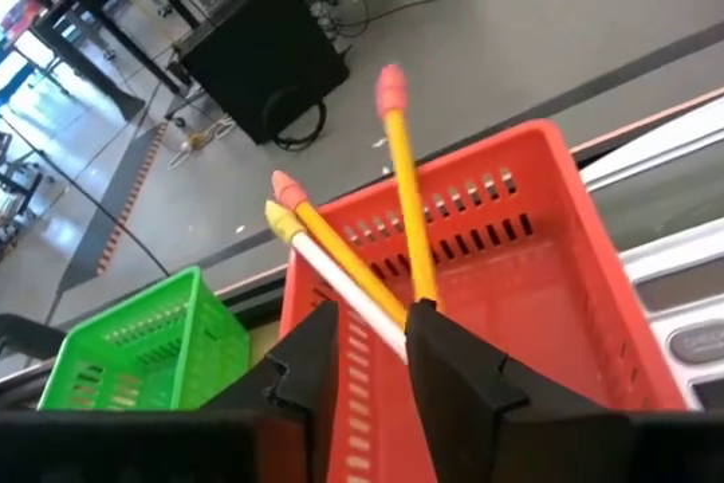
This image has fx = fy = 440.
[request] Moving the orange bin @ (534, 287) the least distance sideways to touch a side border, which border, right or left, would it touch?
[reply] right
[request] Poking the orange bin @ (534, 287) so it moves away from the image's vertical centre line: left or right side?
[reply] left
